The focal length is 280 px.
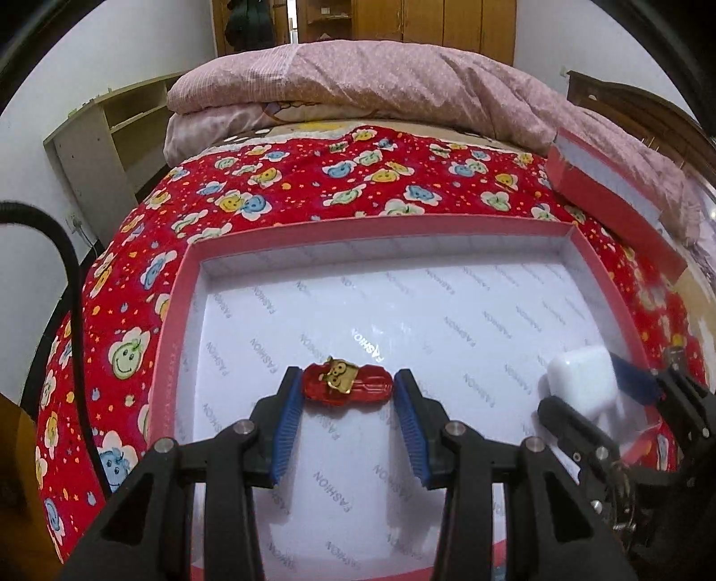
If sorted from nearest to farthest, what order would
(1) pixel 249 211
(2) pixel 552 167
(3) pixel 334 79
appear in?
(1) pixel 249 211, (2) pixel 552 167, (3) pixel 334 79

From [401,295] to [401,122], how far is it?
50.8cm

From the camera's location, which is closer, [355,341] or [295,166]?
[355,341]

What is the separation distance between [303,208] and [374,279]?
10.7cm

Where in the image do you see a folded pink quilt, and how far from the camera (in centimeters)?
[358,85], 42.7 centimeters

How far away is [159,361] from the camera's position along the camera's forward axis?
0.100 meters

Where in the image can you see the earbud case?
[582, 385]

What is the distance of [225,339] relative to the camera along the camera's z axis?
0.140 metres

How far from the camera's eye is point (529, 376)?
127 millimetres

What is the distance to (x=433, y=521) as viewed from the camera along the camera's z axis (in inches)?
3.60

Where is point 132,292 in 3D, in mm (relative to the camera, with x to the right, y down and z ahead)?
(-168, -10, 167)

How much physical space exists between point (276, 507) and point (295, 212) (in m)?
0.212

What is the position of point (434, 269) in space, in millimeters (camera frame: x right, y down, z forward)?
(56, -23, 167)

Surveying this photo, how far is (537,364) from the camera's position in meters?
0.131

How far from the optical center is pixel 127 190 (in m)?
0.781

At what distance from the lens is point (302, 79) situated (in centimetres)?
41.0

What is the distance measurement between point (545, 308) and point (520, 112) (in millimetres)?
568

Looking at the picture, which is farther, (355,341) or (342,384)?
(355,341)

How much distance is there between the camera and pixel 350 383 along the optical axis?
11.4cm

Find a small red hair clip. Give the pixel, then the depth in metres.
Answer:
(354,385), 0.116 metres
